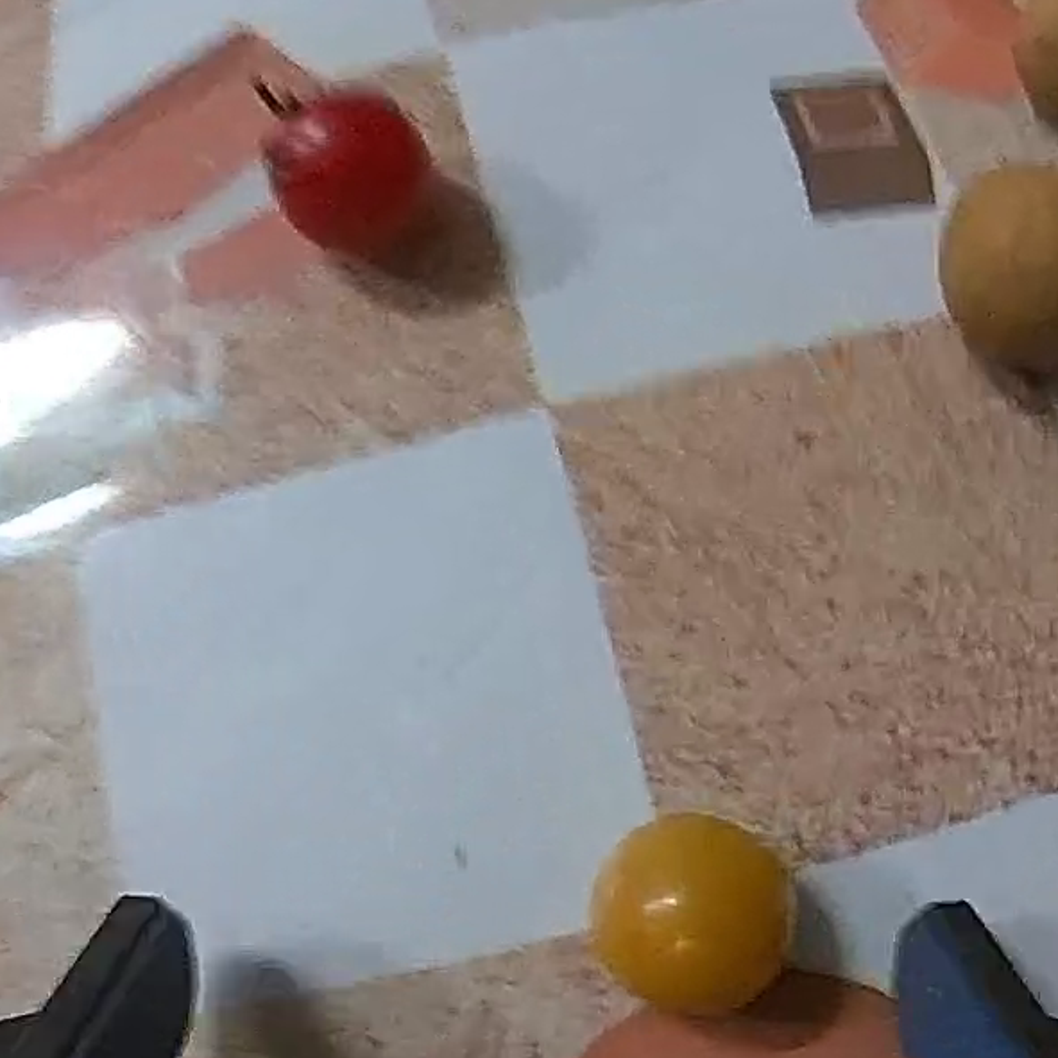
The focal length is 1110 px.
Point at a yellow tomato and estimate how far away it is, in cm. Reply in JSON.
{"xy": [688, 912], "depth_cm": 10.7}
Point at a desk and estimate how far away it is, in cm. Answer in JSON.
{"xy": [348, 648], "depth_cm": 13.4}
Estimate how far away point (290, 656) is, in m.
0.134
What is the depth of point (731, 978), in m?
0.108
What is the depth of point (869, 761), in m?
0.126
